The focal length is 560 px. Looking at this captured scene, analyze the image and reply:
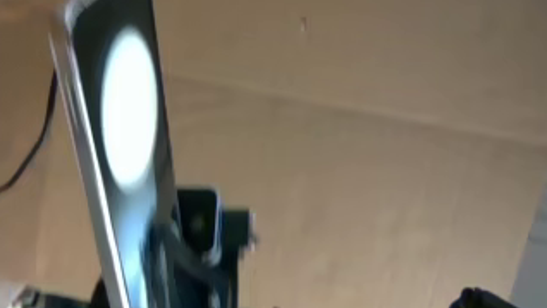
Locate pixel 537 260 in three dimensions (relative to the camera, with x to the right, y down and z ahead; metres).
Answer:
(1.230, 0.497, 2.823)

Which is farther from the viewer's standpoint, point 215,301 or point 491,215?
point 491,215

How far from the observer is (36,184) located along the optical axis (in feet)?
2.775

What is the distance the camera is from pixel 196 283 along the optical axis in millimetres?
254

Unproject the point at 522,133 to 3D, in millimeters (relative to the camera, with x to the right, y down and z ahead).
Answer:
(365, -32, 876)

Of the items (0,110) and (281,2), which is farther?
(281,2)

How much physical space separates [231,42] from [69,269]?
0.461 m

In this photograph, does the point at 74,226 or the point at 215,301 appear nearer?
the point at 215,301

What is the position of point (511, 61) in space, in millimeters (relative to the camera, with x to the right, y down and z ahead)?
(342, -136, 849)

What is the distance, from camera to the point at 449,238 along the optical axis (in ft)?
3.001

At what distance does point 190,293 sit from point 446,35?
69.6cm

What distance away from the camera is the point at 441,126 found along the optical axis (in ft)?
2.862

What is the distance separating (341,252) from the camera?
91.7cm

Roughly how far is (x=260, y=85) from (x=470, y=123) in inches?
12.50

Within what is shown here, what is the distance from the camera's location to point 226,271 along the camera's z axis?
31.1cm

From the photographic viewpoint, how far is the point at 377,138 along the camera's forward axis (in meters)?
0.875

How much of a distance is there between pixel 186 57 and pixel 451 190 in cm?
45.3

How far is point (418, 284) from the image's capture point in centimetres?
93.1

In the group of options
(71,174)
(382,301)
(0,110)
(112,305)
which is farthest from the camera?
(382,301)

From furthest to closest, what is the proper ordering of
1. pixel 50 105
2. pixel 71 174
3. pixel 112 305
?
pixel 71 174 → pixel 50 105 → pixel 112 305

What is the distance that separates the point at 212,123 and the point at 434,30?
1.164 ft

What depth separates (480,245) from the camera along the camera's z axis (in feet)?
3.009

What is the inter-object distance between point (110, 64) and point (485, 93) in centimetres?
77.8
